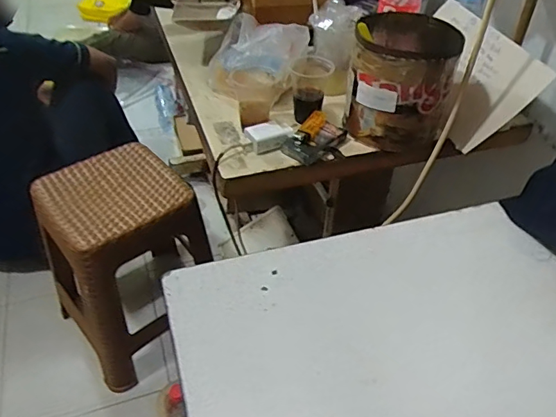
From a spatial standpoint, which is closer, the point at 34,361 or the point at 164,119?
the point at 34,361

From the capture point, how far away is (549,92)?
2.542 ft

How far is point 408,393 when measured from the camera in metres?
0.429

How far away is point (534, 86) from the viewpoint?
680 mm

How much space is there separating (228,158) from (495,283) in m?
0.391

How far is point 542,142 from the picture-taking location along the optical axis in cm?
81.5

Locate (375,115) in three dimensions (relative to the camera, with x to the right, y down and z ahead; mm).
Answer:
(144, -138, 705)

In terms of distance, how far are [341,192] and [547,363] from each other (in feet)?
1.910

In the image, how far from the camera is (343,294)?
513mm

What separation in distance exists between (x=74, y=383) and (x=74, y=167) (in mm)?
558

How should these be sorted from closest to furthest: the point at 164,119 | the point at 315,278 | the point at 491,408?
the point at 491,408, the point at 315,278, the point at 164,119

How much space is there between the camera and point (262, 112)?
0.731m

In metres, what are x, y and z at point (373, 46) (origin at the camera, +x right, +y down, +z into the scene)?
(0.130, -0.219, 0.641)

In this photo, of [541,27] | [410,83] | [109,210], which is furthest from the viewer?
[109,210]

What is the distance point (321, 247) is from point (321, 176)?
197 mm

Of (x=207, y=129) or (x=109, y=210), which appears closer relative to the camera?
(x=207, y=129)

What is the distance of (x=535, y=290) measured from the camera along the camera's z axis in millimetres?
511

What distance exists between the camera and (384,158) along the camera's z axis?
0.728 meters

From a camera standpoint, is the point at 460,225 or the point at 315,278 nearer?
the point at 315,278

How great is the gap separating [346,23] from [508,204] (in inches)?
15.36

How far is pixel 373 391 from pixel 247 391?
11.3cm

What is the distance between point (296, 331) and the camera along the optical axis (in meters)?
0.470

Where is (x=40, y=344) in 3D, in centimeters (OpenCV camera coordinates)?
(-64.6, 36.9, 129.0)
